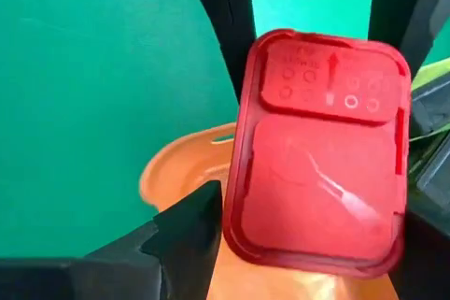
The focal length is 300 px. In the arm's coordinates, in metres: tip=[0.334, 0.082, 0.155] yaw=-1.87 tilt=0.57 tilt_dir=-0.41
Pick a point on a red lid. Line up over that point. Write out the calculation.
Red lid: pixel (316, 195)
Spot straight below the gripper: (296, 193)
Error right in the picture: about 0.001 m
Error up in the picture: about -0.002 m
Picture right, in the arm's axes = (cos(yaw), sin(yaw)) = (cos(-1.87), sin(-1.87)) = (-0.295, -0.956)
Picture up, in the arm's axes = (-sin(yaw), cos(yaw)) = (0.956, -0.295)
Move = error right * picture right + error up * picture up = 0.001 * (-0.295, -0.956) + (-0.002) * (0.956, -0.295) = (-0.002, 0.000) m
New position = tip + move = (0.334, 0.082) + (-0.002, 0.000) = (0.332, 0.082) m
Distance to move = sqrt((-0.002)^2 + 0.000^2) = 0.002 m
Lined up to begin with (within 0.02 m)? 0.002 < 0.02, so yes
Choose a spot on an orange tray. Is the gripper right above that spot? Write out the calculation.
Orange tray: pixel (249, 285)
Spot straight below the gripper: (296, 193)
Error right in the picture: about -0.014 m
Error up in the picture: about -0.068 m
Picture right, in the arm's axes = (cos(yaw), sin(yaw)) = (cos(-1.87), sin(-1.87)) = (-0.295, -0.956)
Picture up, in the arm's axes = (-sin(yaw), cos(yaw)) = (0.956, -0.295)
Move = error right * picture right + error up * picture up = -0.014 * (-0.295, -0.956) + (-0.068) * (0.956, -0.295) = (-0.061, 0.033) m
New position = tip + move = (0.334, 0.082) + (-0.061, 0.033) = (0.273, 0.115) m
Distance to move = sqrt((-0.061)^2 + 0.033^2) = 0.069 m
Lined up (within 0.02 m)? 0.069 >= 0.02, so no
